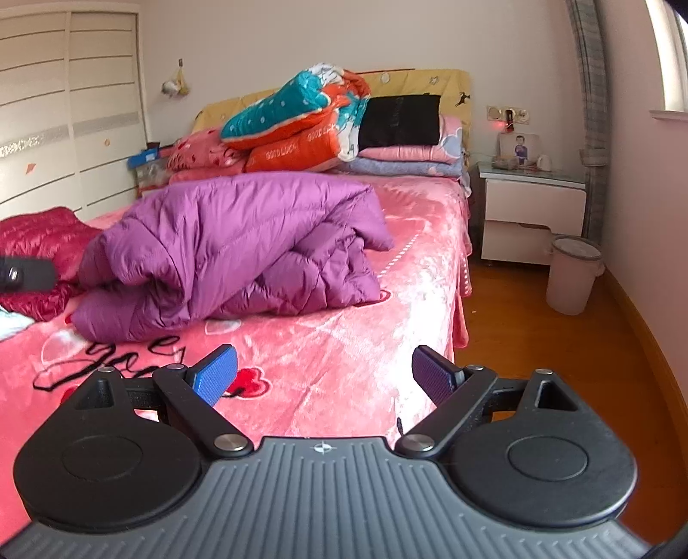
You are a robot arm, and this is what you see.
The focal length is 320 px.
Range to the pink bin at pixel (572, 275)?
3.2 ft.
Find the distance between the white nightstand at pixel (533, 215) and the camera.
3.8 ft.
how far apart the white nightstand at pixel (533, 215) and the pink bin at pixel (572, 275)
1.1 ft.
How far back from the lens is the point at (396, 87)?
4.6 ft.
So how far is the point at (338, 269) from the point at (476, 280)?
3.8 ft.
Do you think the point at (127, 88) or the point at (398, 63) is closer to the camera?
The point at (398, 63).
Depth check: which is nearer the camera, the point at (338, 269) or the point at (476, 280)?
The point at (338, 269).
